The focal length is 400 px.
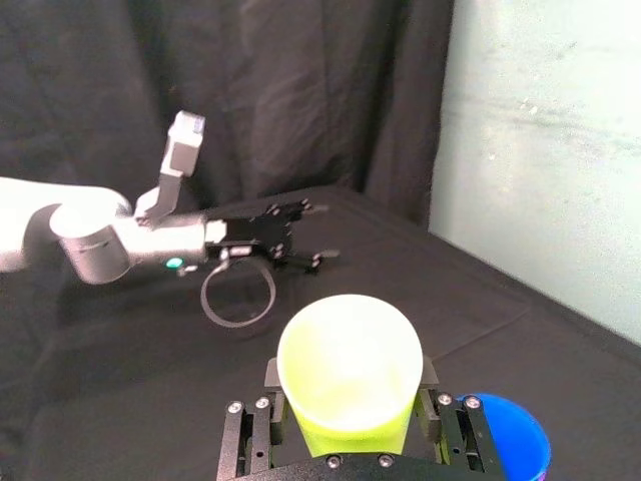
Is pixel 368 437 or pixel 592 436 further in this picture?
pixel 592 436

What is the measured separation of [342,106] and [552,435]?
0.715 meters

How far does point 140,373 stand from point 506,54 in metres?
0.849

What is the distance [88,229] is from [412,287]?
1.324 ft

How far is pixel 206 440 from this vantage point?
1.165 ft

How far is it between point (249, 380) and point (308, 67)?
2.086ft

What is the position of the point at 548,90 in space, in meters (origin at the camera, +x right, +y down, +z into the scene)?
(0.415, -0.290, 0.724)

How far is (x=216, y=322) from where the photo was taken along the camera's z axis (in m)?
0.500

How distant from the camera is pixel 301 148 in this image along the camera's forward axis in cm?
88.1

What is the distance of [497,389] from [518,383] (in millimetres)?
25

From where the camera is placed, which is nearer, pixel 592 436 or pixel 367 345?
pixel 367 345

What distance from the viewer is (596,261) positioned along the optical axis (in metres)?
0.715

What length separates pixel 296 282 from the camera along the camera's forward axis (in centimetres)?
58.4

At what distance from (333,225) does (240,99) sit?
327 mm

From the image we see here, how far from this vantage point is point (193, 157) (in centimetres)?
35.0

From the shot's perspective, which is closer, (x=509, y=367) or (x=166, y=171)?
(x=166, y=171)

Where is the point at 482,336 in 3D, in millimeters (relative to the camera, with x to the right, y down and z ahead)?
(185, 105, 461)

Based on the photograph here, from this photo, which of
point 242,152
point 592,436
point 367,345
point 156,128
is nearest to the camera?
point 367,345

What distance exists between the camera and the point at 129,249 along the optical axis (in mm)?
418

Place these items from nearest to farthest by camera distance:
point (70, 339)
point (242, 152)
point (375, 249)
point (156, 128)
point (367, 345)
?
point (367, 345)
point (70, 339)
point (375, 249)
point (156, 128)
point (242, 152)

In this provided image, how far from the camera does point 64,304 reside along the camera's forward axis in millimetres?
560

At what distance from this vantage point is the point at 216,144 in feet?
2.745

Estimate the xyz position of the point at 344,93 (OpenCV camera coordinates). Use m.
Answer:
(0.042, -0.328, 0.843)
